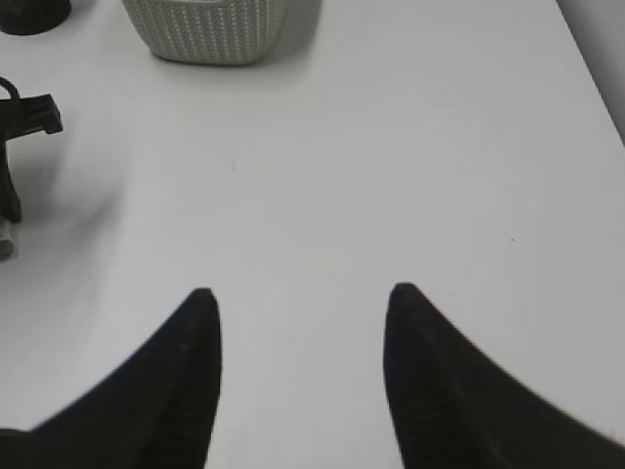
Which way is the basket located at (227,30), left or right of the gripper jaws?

left

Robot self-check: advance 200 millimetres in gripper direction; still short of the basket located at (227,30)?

yep

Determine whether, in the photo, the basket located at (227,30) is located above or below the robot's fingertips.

above

